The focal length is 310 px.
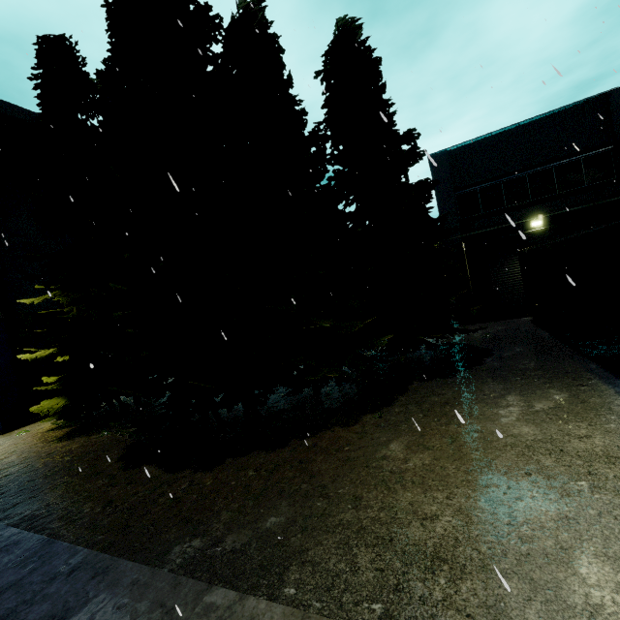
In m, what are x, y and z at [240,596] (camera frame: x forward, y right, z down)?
(3.39, -0.76, 3.13)

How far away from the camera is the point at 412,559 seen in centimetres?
361

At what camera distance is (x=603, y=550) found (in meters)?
3.27

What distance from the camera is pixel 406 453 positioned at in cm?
584

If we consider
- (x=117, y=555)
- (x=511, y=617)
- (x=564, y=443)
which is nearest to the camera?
(x=511, y=617)

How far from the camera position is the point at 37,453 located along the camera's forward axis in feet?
33.3

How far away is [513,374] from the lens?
882cm

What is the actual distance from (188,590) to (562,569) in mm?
4058

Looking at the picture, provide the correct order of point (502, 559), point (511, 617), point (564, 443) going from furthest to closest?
point (564, 443) → point (502, 559) → point (511, 617)

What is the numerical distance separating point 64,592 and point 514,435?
726 cm

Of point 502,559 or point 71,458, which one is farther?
point 71,458

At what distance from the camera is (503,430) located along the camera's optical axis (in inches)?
236

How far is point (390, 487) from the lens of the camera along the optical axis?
16.3 feet

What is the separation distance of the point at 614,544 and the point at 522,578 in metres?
1.12

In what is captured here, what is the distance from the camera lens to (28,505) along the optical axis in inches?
266

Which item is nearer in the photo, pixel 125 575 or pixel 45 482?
pixel 125 575

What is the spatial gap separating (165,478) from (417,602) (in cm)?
564

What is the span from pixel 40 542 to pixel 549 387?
10.7 metres

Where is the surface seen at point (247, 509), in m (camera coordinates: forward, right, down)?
(5.13, -1.03, 3.30)

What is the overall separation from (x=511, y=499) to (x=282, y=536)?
3.20 metres

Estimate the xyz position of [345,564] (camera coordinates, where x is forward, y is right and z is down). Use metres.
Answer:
(3.72, 0.42, 3.05)

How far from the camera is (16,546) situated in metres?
5.09
